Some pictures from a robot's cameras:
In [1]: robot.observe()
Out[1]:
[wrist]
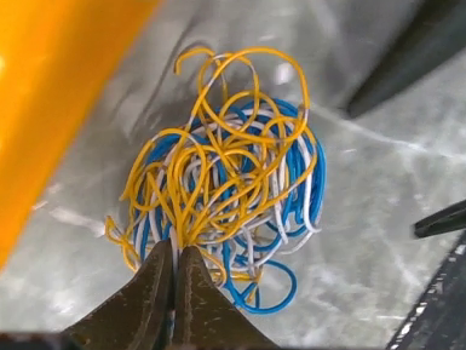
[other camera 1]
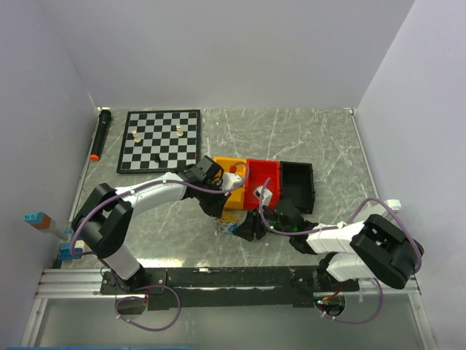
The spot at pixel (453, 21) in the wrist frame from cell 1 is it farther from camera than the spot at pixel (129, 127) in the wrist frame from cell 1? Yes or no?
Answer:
no
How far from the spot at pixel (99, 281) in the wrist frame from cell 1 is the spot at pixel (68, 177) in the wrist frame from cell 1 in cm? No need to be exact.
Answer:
5 centimeters
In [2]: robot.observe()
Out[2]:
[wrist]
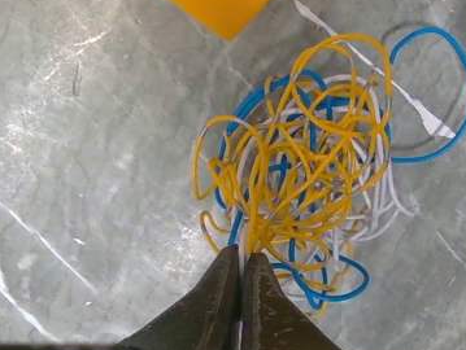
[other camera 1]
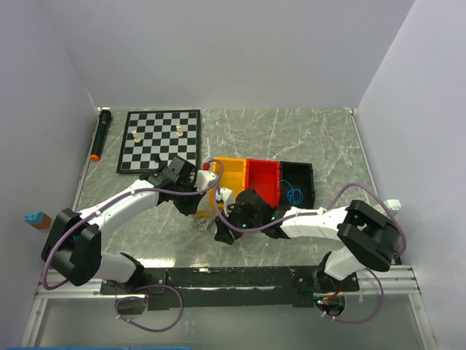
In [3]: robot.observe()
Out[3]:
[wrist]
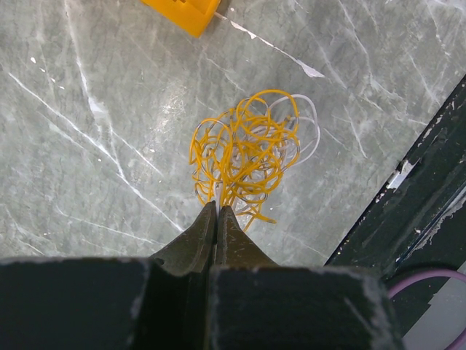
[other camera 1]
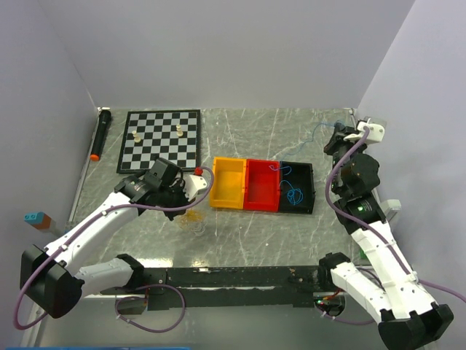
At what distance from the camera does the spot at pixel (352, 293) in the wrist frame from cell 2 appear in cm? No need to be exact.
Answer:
23 centimeters
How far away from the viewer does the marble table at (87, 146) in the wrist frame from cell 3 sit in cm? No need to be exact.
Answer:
26 centimeters
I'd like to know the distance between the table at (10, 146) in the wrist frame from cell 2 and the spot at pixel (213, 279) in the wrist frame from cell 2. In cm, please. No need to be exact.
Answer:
12 centimeters
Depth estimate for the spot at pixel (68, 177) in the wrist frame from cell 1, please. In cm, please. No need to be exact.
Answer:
17 centimeters
